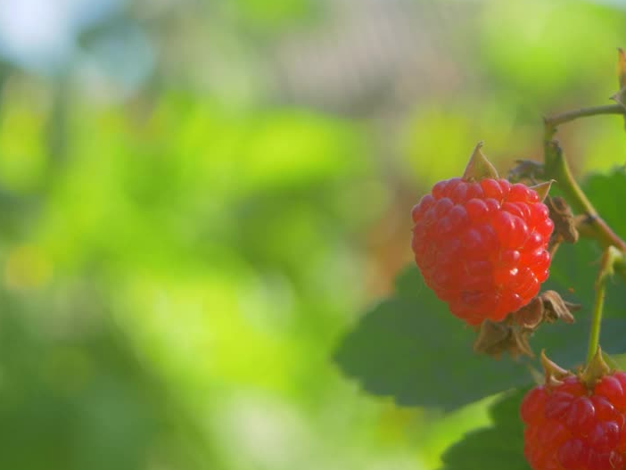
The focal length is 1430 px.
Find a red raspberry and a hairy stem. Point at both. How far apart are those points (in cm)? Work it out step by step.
Red raspberry: at (481, 245), depth ~ 16.5 cm
Hairy stem: at (602, 230), depth ~ 17.5 cm
Difference across the image ~ 1.5 cm
Depth difference = 17.5 - 16.5 = 1.0 cm
Straight-line distance = sqrt(difference across the image**2 + depth difference**2) = sqrt(1.5**2 + 1.0**2) = 1.8 cm
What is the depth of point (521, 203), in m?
0.168
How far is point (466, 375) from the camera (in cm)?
19.1
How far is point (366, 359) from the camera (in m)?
0.203
